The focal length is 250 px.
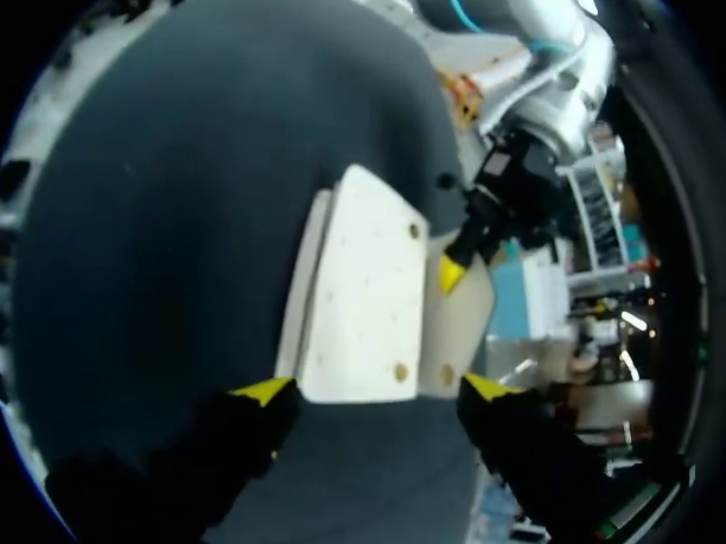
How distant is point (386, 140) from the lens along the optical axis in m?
0.351

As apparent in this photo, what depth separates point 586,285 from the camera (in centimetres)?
189.8

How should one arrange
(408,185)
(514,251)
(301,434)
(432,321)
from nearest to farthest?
1. (301,434)
2. (432,321)
3. (408,185)
4. (514,251)

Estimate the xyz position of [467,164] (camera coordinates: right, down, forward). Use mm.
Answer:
(1161, -1235, 2495)

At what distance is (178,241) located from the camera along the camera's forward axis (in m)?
0.164

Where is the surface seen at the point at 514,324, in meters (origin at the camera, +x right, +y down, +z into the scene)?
(1.028, 0.348, 1.477)

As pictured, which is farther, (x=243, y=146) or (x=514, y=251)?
(x=514, y=251)

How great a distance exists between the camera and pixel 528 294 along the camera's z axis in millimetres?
1369

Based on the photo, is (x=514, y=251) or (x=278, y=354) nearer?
(x=278, y=354)

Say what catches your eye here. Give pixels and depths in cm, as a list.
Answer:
- bag [365,298]: 20.3 cm

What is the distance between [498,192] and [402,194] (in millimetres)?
161

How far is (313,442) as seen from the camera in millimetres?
201

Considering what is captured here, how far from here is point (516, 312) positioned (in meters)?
1.466

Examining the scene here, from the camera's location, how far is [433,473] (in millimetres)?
292

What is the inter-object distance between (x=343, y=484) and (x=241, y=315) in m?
0.212

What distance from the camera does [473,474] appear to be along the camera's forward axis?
363mm

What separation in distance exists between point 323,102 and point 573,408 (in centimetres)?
472.8

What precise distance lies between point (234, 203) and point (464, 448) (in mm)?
508
